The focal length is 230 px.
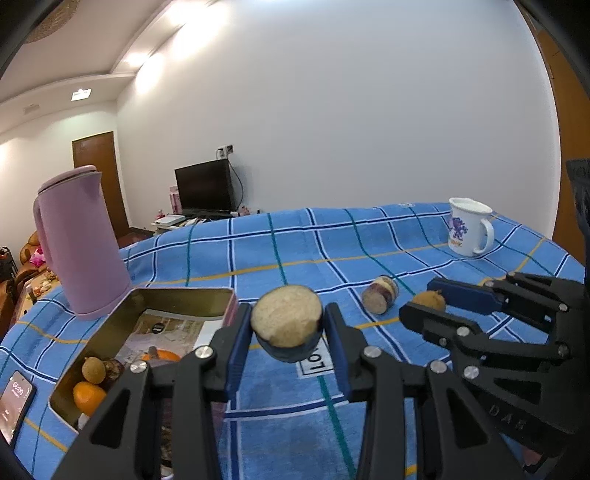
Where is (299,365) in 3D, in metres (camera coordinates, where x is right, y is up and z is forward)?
(0.009, -0.104, 0.189)

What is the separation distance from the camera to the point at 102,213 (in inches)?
10.30

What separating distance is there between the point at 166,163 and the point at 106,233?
8.255 feet

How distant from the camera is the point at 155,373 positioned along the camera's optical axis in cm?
6.6

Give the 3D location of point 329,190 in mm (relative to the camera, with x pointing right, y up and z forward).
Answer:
(270, 412, 1452)

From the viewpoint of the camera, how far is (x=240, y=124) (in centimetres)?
158.2

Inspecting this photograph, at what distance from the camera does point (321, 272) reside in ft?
1.10

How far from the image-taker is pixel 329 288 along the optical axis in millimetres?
298

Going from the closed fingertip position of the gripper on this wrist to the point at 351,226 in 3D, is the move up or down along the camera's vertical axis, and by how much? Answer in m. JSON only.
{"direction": "up", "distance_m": 0.084}

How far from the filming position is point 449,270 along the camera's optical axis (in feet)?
0.97

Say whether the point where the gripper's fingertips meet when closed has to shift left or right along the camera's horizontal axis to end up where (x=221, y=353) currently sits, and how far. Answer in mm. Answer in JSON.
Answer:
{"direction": "left", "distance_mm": 26}

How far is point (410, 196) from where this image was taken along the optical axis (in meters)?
1.19

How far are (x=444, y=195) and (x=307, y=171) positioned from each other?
0.92 metres

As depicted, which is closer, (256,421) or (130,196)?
(256,421)

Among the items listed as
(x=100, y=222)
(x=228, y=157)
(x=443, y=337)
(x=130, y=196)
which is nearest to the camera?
(x=443, y=337)

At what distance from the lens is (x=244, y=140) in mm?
1623

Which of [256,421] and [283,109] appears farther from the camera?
[283,109]

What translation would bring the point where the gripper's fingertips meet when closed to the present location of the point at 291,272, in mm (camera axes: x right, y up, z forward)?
(4, 4, 214)

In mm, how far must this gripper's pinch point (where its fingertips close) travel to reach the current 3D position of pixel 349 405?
99

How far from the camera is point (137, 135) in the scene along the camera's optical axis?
96.58 inches

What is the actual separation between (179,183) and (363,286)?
87.38 inches

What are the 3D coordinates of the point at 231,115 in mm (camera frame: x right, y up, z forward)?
(-477, 1140, 1586)

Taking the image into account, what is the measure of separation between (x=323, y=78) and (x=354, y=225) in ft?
4.30

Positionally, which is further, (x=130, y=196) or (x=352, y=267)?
(x=130, y=196)

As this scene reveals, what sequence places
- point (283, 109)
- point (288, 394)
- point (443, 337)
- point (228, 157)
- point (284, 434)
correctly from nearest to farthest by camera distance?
point (443, 337)
point (284, 434)
point (288, 394)
point (283, 109)
point (228, 157)

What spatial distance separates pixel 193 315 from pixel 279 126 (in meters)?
1.53

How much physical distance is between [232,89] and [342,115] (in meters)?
0.98
